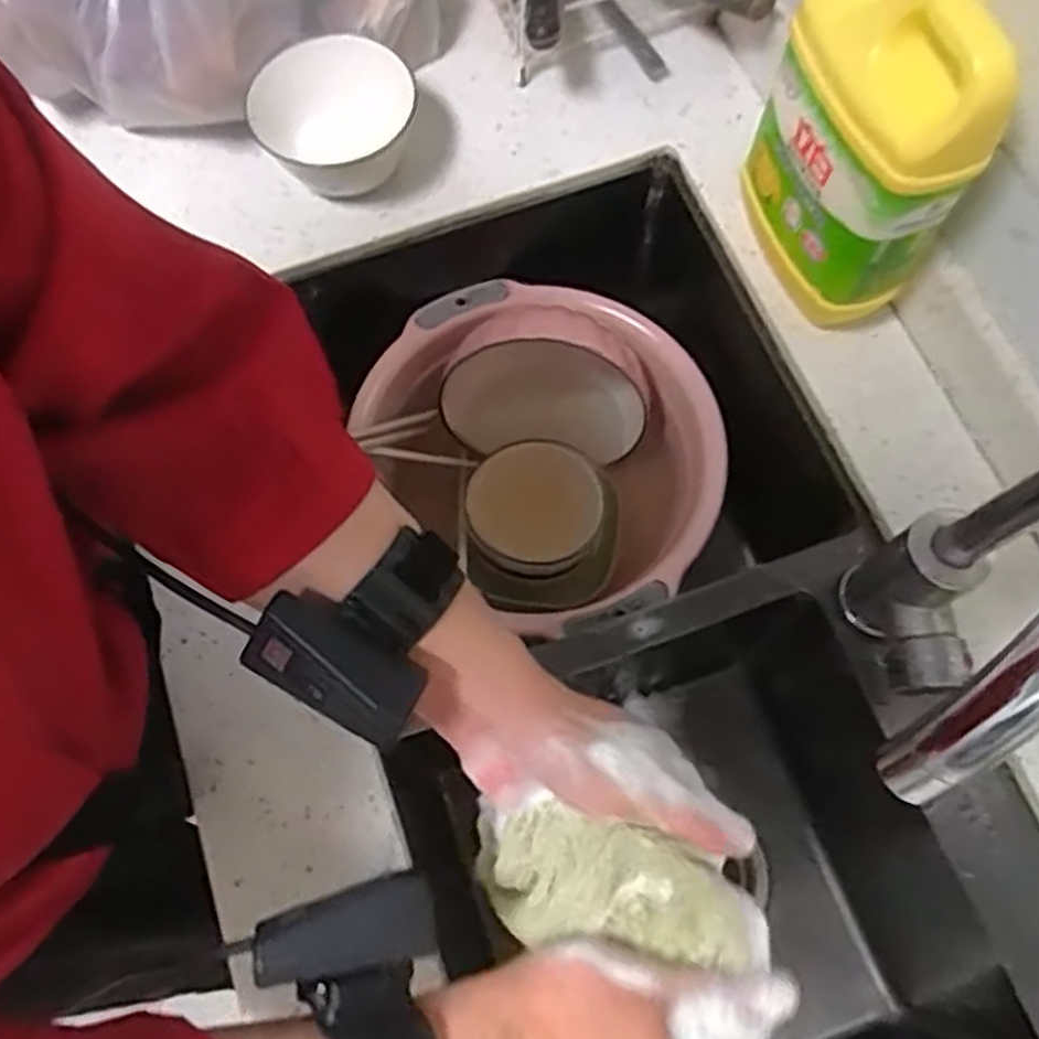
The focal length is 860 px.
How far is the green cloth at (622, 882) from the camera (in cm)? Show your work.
Opposite edges: (475, 873), (761, 908)
True size: about 12.6 cm
Size in pixels = sqrt((761 - 475)^2 + (908 - 873)^2) = 288 px
Depth = focal length * true size / size in pixels = 860 * 12.6 / 288 = 37.6 cm
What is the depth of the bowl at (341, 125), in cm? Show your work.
Opposite edges: (245, 115), (414, 115)
True size: about 13.1 cm
Size in pixels = 414 - 245 = 169 px
Depth = focal length * true size / size in pixels = 860 * 13.1 / 169 = 66.7 cm
